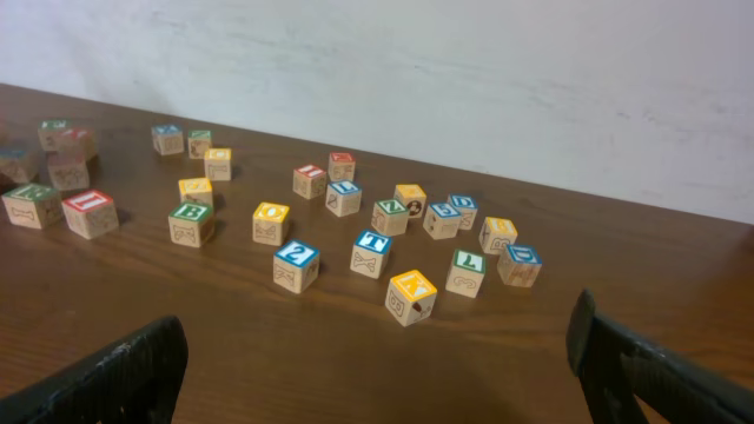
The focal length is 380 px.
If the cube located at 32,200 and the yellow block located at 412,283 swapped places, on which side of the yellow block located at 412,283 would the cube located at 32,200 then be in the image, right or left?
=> right
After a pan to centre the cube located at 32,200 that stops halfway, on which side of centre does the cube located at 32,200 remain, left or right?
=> left
